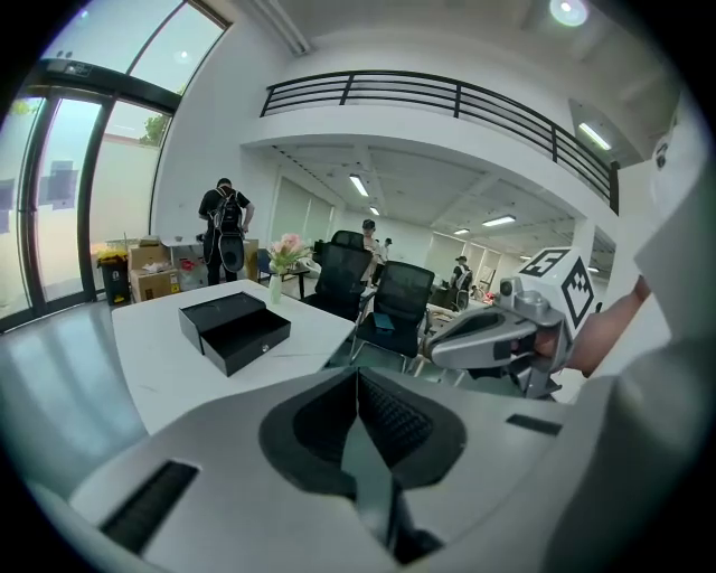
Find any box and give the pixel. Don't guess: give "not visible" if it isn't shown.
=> (233, 326)
